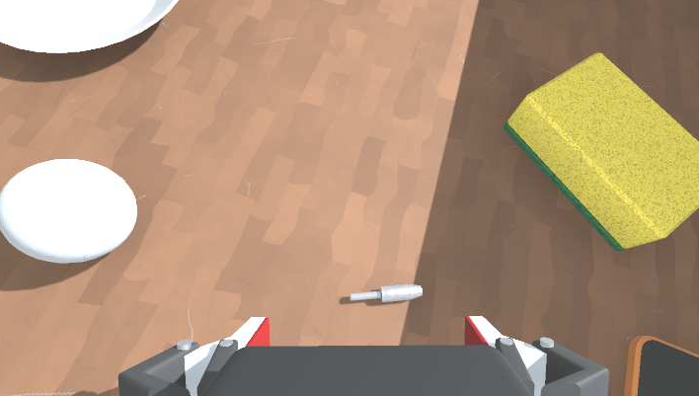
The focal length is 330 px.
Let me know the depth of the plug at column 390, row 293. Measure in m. 0.184
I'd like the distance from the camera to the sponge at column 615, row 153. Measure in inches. 7.3
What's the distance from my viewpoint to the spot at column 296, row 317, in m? 0.188
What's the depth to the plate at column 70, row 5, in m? 0.268
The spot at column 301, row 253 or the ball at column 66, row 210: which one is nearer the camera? ball at column 66, row 210
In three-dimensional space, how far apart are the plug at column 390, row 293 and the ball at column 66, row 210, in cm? 16.0
